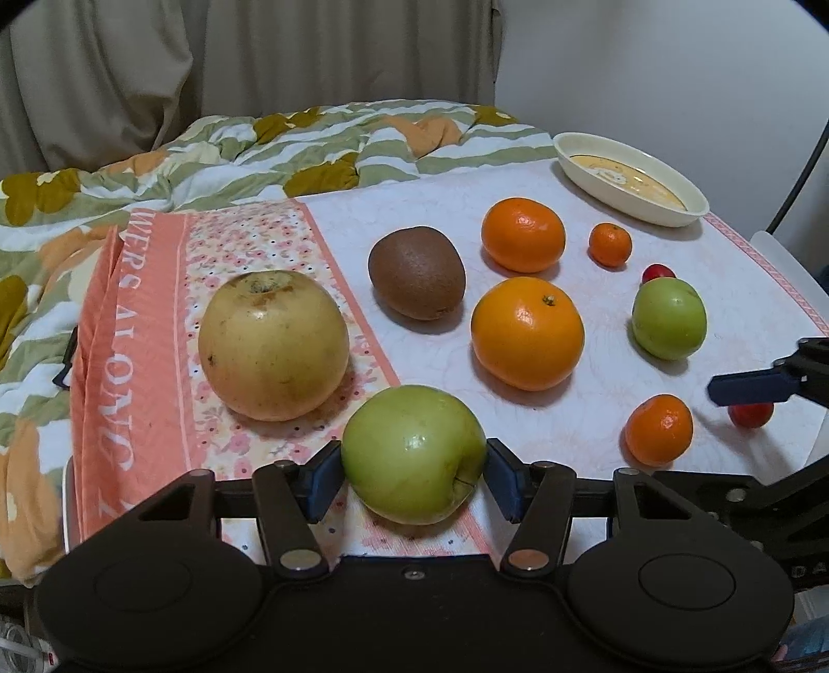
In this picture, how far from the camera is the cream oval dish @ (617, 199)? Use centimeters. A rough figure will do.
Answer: 31 cm
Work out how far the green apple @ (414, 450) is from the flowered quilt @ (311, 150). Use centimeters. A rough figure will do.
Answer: 88 cm
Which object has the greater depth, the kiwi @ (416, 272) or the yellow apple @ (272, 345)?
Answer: the kiwi
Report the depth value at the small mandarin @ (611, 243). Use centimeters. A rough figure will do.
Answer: 26 cm
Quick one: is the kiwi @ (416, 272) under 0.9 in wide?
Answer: nope
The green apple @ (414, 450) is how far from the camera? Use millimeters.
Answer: 123 mm
